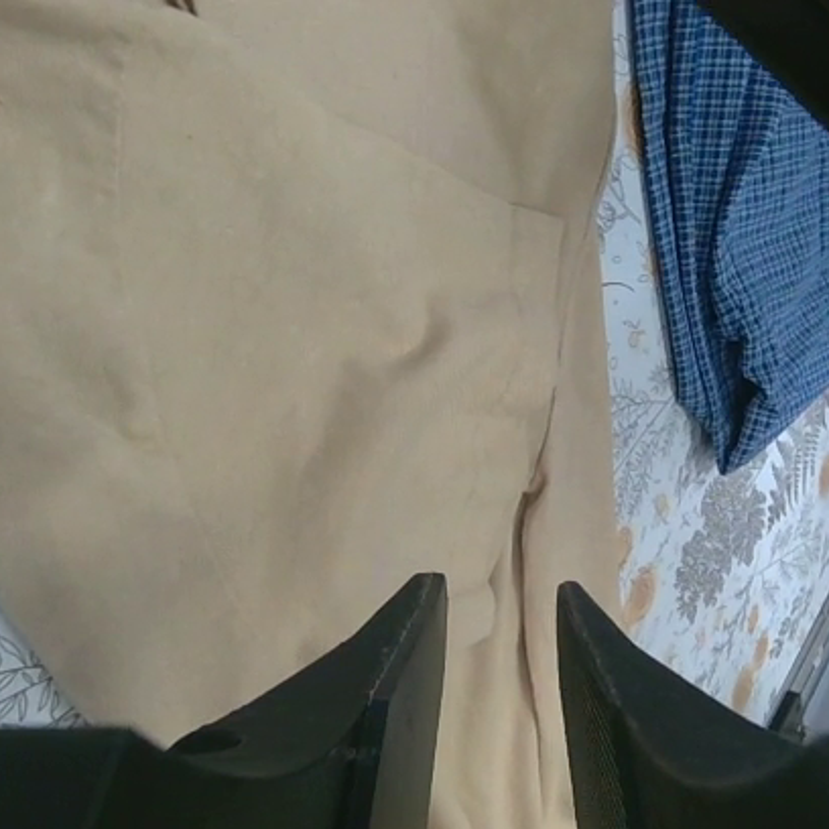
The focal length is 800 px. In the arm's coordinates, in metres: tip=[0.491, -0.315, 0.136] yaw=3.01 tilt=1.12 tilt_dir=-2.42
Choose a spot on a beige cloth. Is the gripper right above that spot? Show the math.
Beige cloth: at (234, 366)
Going straight down, the gripper lands at: (173, 529)
Gap right in the picture ≈ 0.021 m
Gap up in the picture ≈ 0.043 m
Picture right, in the arm's axes = (cos(yaw), sin(yaw)) = (cos(3.01), sin(3.01)) = (-0.991, 0.131)
Picture up, in the arm's axes = (-sin(yaw), cos(yaw)) = (-0.131, -0.991)
Move = gap right × picture right + gap up × picture up = 0.021 × (-0.991, 0.131) + 0.043 × (-0.131, -0.991) = (-0.026, -0.040) m
New position = tip + move = (0.491, -0.315) + (-0.026, -0.040) = (0.465, -0.355) m
Distance to move = √((-0.026)² + (-0.040)²) = 0.048 m
Lined up (within 0.02 m)? 0.048 ≥ 0.02, so no
